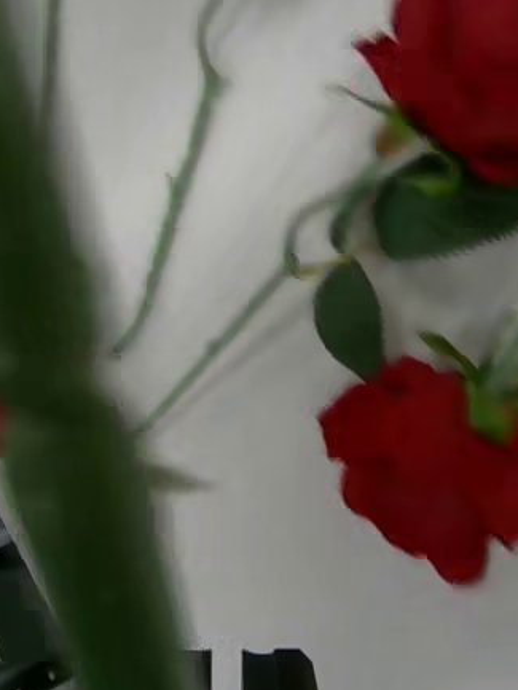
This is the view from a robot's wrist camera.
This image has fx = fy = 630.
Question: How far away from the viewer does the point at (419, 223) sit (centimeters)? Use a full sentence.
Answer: The point at (419, 223) has a depth from the camera of 24.5cm.

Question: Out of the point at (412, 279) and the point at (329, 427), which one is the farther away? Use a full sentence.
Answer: Checking the point at (412, 279) against the point at (329, 427), the farther from the camera turns out to be the point at (412, 279).

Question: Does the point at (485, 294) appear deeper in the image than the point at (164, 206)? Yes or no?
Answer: no

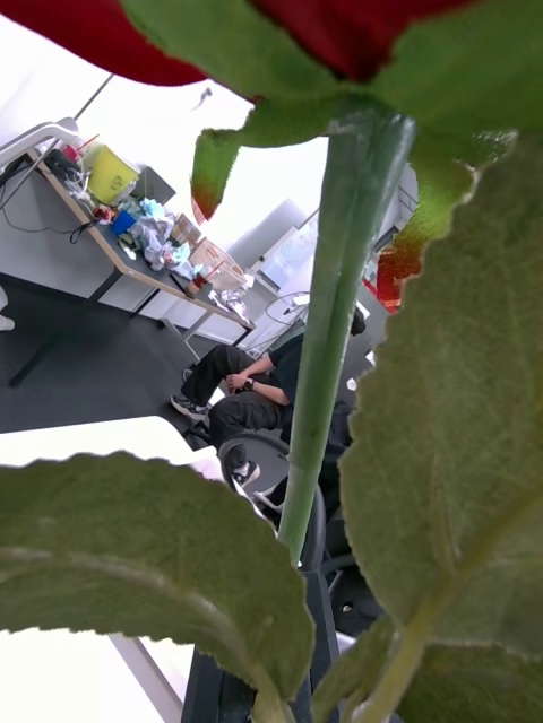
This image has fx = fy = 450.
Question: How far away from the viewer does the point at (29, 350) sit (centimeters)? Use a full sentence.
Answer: The point at (29, 350) has a depth from the camera of 210.5cm.

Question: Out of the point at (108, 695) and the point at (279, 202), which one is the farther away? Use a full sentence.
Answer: Checking the point at (108, 695) against the point at (279, 202), the farther from the camera turns out to be the point at (279, 202).

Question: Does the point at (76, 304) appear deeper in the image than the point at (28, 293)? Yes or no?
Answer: yes

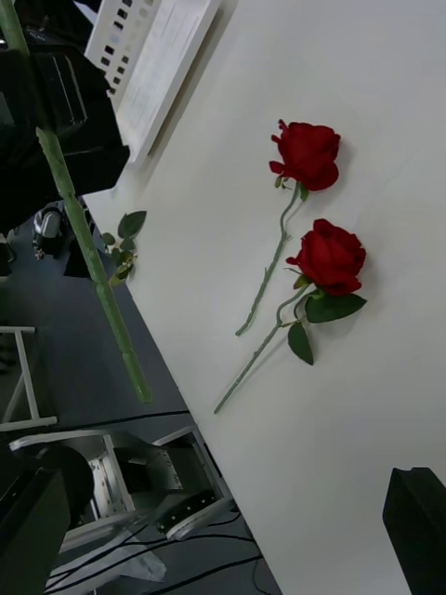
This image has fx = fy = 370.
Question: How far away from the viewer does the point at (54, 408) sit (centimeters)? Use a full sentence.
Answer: The point at (54, 408) has a depth from the camera of 301.2cm.

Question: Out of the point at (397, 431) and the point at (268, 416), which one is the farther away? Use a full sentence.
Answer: Checking the point at (397, 431) against the point at (268, 416), the farther from the camera turns out to be the point at (268, 416).

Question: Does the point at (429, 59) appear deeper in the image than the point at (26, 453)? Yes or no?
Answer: no

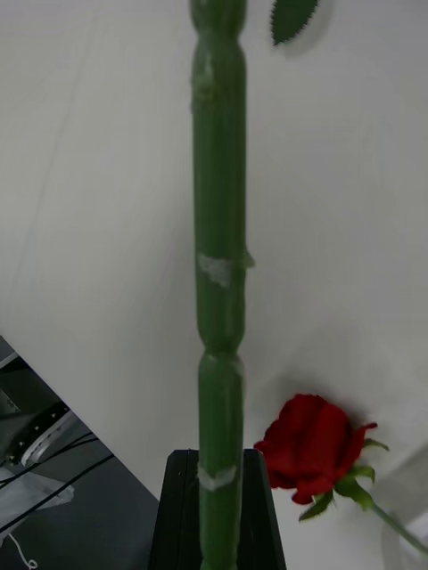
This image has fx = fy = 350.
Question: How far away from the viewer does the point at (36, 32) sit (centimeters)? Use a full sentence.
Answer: The point at (36, 32) has a depth from the camera of 33.8cm.

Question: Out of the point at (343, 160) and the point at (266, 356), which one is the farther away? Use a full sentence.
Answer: Checking the point at (343, 160) against the point at (266, 356), the farther from the camera turns out to be the point at (266, 356).

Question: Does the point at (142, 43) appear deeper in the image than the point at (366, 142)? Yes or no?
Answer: yes

